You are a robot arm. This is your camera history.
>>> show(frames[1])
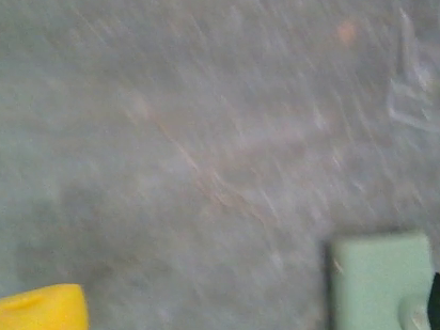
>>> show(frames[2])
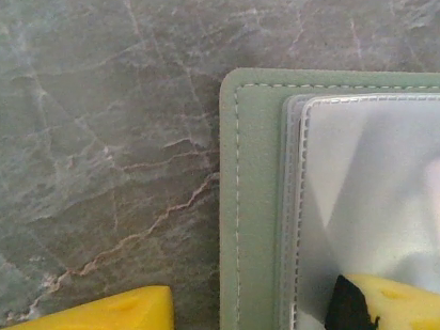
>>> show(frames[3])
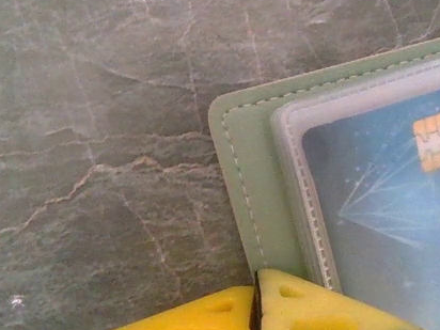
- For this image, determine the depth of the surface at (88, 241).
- 9.1 centimeters
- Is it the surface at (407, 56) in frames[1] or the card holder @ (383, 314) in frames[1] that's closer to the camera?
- The card holder @ (383, 314) in frames[1]
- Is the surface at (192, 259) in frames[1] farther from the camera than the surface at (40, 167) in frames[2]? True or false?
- True
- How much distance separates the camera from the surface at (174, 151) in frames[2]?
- 9.0 centimeters
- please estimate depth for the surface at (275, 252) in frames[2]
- 9.4 centimeters
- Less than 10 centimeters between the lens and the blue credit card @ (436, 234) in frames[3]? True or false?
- True
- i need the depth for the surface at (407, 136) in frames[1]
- 30.0 centimeters
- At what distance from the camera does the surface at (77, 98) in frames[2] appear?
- 8.6 centimeters
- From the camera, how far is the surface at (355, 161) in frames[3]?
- 8.1 centimeters
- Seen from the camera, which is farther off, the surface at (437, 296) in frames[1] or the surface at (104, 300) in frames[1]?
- The surface at (104, 300) in frames[1]
